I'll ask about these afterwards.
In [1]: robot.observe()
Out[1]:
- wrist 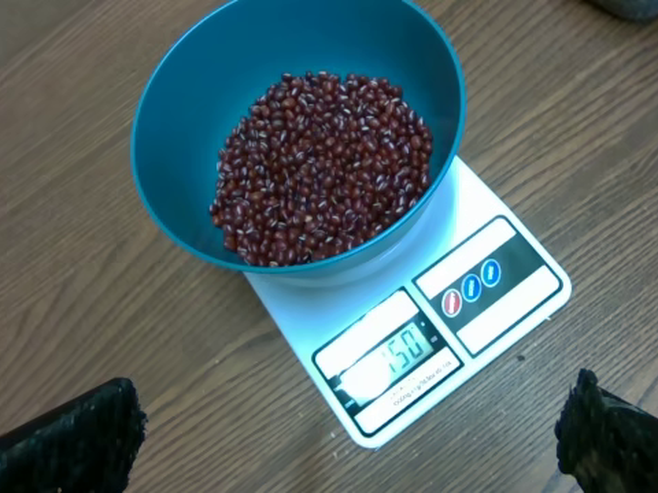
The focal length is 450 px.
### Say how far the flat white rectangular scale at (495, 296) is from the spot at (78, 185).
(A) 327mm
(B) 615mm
(A)

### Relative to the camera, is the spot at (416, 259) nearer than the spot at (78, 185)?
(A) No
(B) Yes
(B)

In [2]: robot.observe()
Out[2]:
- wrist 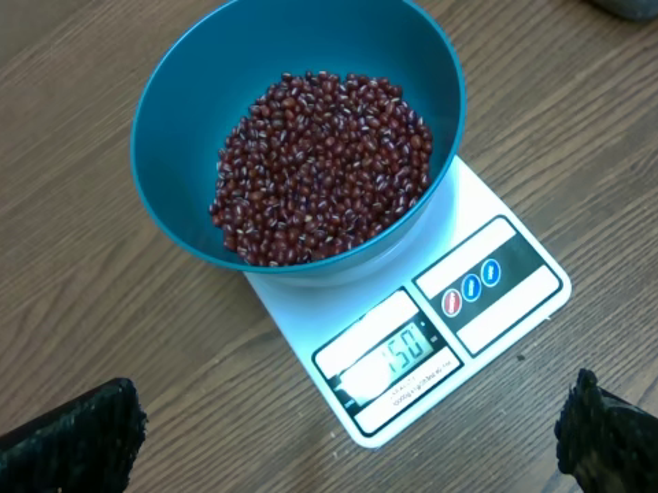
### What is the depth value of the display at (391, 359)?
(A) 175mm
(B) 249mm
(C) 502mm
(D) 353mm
(B)

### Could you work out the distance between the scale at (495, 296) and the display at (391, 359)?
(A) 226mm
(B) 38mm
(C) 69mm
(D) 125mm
(C)

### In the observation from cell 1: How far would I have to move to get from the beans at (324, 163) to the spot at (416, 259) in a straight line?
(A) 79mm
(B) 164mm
(A)

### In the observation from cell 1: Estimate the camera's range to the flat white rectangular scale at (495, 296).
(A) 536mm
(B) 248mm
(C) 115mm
(B)

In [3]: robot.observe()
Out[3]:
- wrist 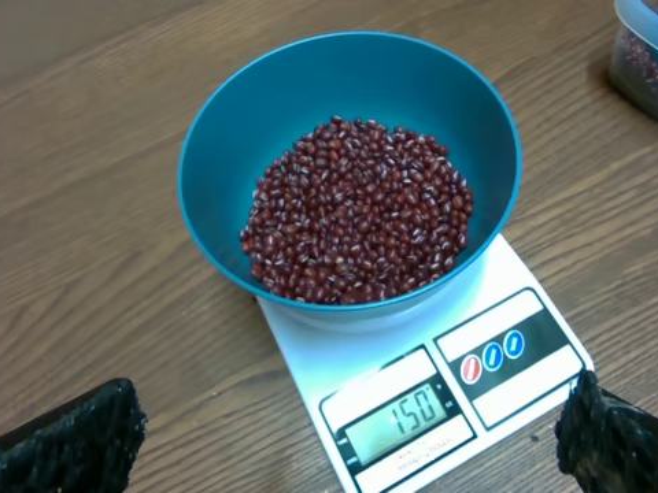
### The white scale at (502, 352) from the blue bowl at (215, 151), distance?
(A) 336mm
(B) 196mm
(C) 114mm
(B)

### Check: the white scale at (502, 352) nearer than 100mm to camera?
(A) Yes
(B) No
(B)

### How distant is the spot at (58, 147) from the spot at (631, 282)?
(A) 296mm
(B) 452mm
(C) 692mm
(B)

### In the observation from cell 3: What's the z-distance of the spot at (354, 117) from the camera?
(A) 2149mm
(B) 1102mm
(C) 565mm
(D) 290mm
(D)

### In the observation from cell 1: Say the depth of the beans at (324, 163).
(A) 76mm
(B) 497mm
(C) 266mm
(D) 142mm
(C)

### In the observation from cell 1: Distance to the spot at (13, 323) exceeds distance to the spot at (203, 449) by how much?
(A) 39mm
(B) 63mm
(B)

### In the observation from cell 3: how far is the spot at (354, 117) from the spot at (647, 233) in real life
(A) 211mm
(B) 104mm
(A)

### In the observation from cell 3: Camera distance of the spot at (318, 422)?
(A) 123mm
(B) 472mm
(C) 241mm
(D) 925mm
(C)

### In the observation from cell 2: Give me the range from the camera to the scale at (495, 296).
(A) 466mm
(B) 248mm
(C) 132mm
(B)

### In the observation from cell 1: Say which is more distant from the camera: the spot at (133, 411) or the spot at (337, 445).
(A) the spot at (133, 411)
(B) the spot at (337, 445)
(B)

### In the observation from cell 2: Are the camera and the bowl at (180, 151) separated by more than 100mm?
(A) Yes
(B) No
(A)

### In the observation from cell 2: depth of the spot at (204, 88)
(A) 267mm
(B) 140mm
(A)

